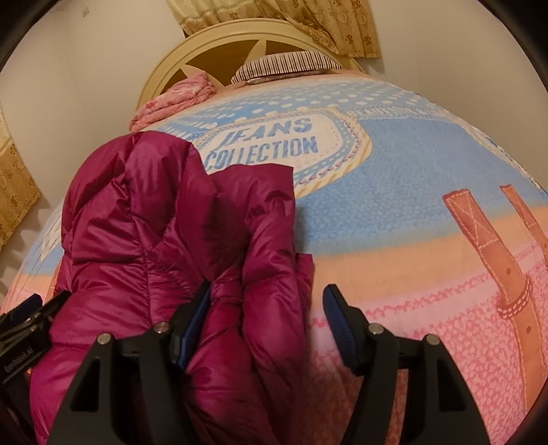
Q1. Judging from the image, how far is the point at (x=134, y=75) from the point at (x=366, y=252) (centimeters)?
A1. About 194.6 centimeters, straight-line.

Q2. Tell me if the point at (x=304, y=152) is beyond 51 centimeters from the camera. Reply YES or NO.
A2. NO

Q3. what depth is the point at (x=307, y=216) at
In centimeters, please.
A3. 18.0 centimeters or so.

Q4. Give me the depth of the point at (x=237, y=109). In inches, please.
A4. Around 20.8 inches.

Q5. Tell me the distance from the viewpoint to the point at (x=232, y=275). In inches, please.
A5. Around 4.5 inches.

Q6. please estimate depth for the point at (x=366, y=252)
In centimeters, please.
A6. Estimated at 14.0 centimeters.

